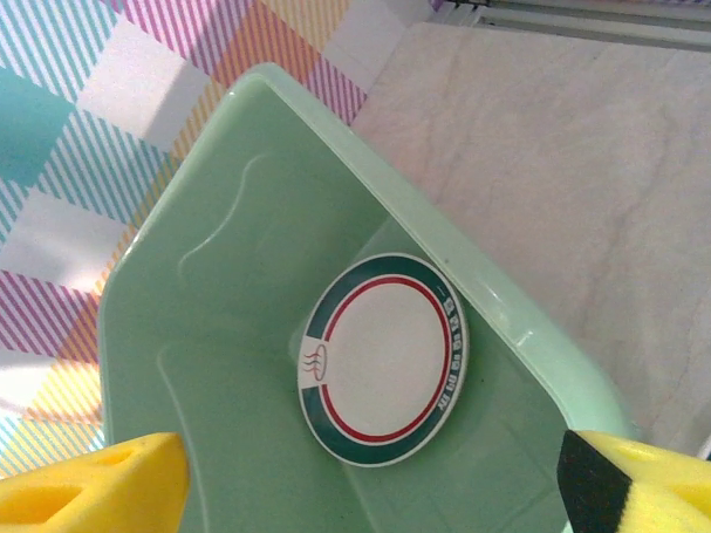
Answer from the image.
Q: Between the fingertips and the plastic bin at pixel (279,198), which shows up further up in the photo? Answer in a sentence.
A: In the photo, the plastic bin at pixel (279,198) appears further up.
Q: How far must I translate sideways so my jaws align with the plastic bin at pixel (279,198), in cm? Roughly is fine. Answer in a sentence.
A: Lining my fingers up with the plastic bin at pixel (279,198) takes a sideways move of 8 cm left.
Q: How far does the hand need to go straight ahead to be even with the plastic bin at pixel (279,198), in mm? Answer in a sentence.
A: Along the gripper's pointing direction, the plastic bin at pixel (279,198) lies ahead of the fingertips by 322 mm.
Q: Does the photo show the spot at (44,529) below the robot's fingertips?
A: Yes.
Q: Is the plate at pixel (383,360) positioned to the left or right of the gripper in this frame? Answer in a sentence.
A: To grasp the plate at pixel (383,360), the jaws have to slide right.
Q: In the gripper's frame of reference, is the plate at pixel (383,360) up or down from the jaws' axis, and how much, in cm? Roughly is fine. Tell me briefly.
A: It's 16 cm down.
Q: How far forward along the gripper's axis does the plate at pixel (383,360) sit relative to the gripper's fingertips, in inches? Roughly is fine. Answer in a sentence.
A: In the gripper's forward direction, the gap from the tips to the plate at pixel (383,360) measures 10 in.
